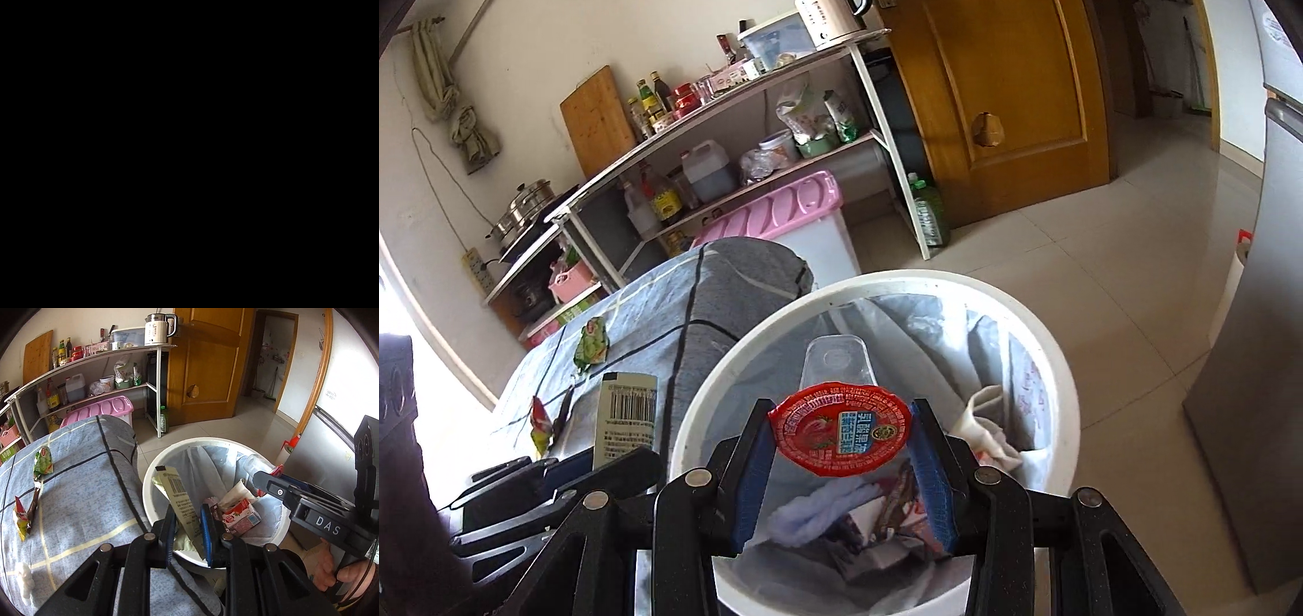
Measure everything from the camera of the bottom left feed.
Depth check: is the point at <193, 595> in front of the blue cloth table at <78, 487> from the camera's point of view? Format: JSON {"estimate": true}
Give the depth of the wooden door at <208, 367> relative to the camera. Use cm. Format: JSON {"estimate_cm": 100.5}
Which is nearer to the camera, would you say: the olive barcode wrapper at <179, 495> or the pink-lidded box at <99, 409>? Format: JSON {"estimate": "olive barcode wrapper"}
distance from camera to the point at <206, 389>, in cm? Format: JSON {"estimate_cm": 116.5}
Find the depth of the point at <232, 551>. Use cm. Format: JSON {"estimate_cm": 6.6}
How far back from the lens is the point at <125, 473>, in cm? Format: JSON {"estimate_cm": 22.2}
